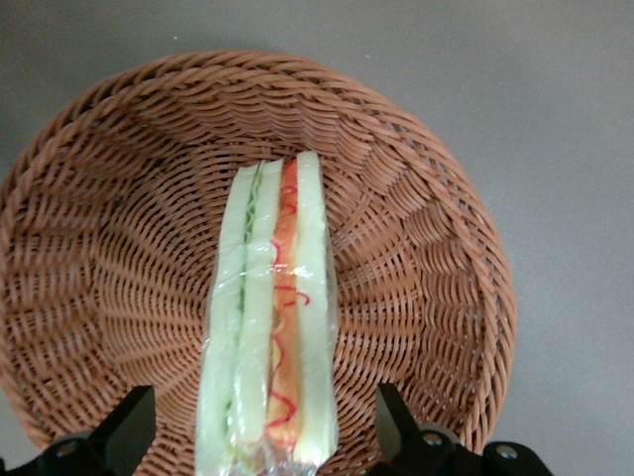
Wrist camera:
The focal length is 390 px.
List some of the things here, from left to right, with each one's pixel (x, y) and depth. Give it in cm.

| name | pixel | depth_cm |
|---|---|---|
| brown wicker basket | [110, 217] | 24.4 |
| wrapped sandwich | [266, 401] | 13.6 |

